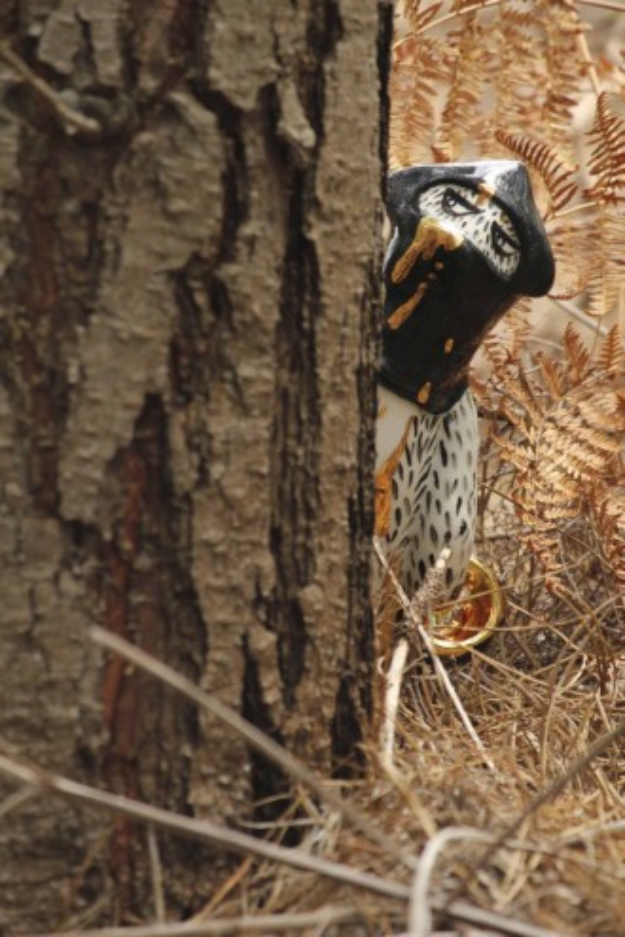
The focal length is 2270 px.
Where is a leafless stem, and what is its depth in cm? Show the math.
Pixel: (432, 655)
Edges: (374, 538), (491, 769)
Size in pixels = √((491 − 374)² + (769 − 538)²) = 259 px
Real size ≈ 11.8 cm
Distance from the camera = focal length × real size ÷ size in pixels = 2270 × 11.8 ÷ 259 = 103.4 cm
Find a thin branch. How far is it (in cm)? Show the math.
Pixel: (249, 735)
Edges: (93, 625), (411, 860)
Size in pixels = √((411 − 93)² + (860 − 625)²) = 395 px
Real size ≈ 13.4 cm
Distance from the camera = focal length × real size ÷ size in pixels = 2270 × 13.4 ÷ 395 = 77.0 cm
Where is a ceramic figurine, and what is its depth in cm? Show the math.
Pixel: (440, 343)
Edges: (410, 593), (474, 165)
Size in pixels = √((474 − 410)² + (593 − 165)²) = 433 px
Real size ≈ 20.9 cm
Distance from the camera = focal length × real size ÷ size in pixels = 2270 × 20.9 ÷ 433 = 109.6 cm
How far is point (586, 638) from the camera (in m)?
1.199
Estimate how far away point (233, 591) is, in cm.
85.6
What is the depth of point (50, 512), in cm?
83.2
